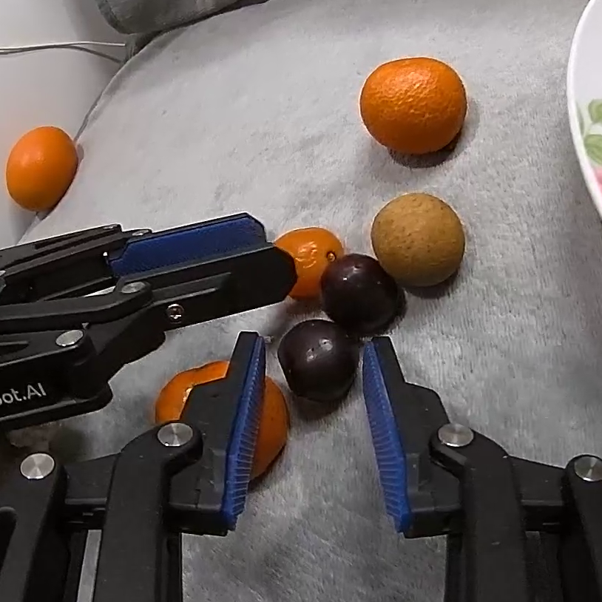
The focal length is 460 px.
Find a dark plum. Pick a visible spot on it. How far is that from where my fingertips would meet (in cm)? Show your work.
Where the fingertips would meet: pixel (312, 358), depth ≈ 12.9 cm
Dark plum: pixel (319, 360), depth ≈ 12.4 cm
Ahead = object depth - fingertip depth = 12.4 - 12.9 = -0.5 cm
Right of the fingertips ≈ 0.2 cm
Down from the fingertips ≈ -0.1 cm
Distance = √(ahead² + right² + down²) = √((-0.5)² + 0.2² + (-0.1)²) = 0.5 cm
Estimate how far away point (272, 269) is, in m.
0.137
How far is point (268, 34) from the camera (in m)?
0.278
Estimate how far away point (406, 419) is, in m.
0.085
